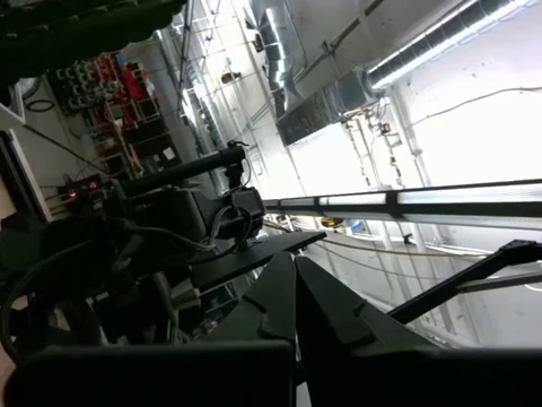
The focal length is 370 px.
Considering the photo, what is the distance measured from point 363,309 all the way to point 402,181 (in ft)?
10.903

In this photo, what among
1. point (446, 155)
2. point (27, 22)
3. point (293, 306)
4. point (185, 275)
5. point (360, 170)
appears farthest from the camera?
point (360, 170)

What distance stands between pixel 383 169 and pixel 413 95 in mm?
717

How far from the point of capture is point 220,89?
16.572 ft

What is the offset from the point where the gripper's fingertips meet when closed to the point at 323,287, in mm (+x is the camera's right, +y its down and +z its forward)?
(4, -1, -27)

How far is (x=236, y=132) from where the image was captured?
5187 millimetres

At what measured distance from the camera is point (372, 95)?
291.4 cm

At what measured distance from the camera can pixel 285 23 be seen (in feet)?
12.955

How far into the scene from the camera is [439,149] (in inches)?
109.36

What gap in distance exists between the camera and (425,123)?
2.830 metres

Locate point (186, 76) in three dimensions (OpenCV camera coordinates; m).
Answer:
(-1.121, -1.688, 4.847)

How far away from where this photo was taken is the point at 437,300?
0.953m

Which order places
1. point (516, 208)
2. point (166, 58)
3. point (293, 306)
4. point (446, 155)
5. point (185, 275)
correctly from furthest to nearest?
point (166, 58), point (446, 155), point (516, 208), point (185, 275), point (293, 306)

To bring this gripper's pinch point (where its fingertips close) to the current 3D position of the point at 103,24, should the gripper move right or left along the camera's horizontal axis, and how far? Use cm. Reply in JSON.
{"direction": "left", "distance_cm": 18.9}

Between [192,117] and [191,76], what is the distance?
537mm

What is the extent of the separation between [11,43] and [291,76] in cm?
395.4

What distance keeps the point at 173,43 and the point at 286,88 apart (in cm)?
179.6

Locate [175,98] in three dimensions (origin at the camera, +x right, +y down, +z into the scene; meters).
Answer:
(-1.259, -1.375, 4.799)

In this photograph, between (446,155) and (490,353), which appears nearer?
(490,353)

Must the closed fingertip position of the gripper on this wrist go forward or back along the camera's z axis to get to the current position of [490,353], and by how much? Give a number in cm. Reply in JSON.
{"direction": "back", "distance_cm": 7.3}

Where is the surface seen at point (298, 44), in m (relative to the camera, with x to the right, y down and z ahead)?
(0.295, -1.703, 3.937)

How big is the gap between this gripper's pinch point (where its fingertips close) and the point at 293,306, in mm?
37

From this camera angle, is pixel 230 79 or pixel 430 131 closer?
pixel 430 131

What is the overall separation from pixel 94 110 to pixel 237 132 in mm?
1861

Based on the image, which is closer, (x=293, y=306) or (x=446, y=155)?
(x=293, y=306)

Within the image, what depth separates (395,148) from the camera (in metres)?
3.149

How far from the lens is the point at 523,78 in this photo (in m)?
2.135
